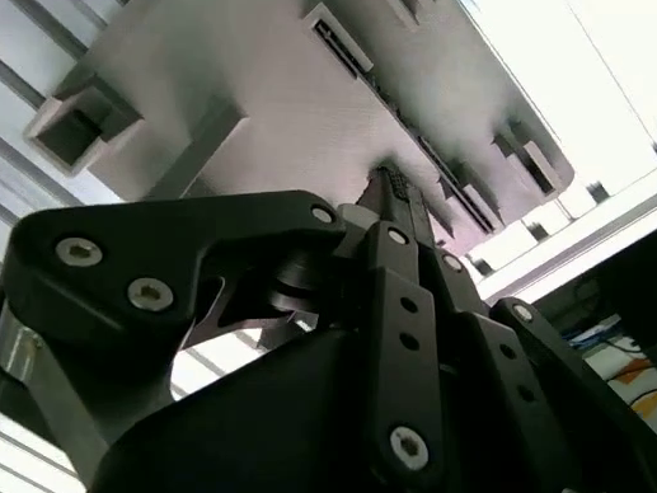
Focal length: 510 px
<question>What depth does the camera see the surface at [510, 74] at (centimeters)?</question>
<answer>Approx. 24.2 cm.</answer>
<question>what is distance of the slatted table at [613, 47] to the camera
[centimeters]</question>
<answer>Approx. 23.4 cm.</answer>
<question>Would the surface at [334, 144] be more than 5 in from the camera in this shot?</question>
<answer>Yes.</answer>
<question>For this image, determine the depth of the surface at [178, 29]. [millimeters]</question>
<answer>Approx. 244 mm.</answer>
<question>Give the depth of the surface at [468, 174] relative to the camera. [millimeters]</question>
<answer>Approx. 265 mm.</answer>
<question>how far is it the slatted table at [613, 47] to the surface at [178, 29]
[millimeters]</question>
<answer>Approx. 212 mm.</answer>
